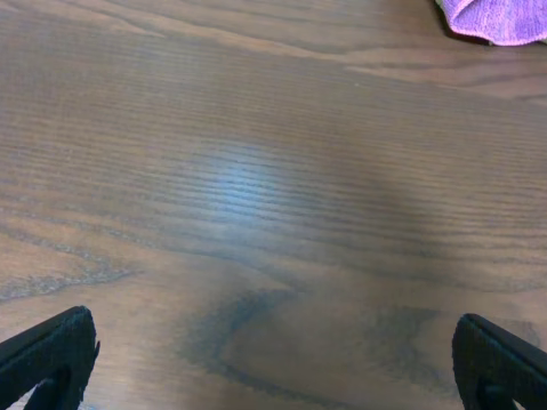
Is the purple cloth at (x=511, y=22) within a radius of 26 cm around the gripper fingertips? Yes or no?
no
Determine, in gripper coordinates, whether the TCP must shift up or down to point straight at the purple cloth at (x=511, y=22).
up
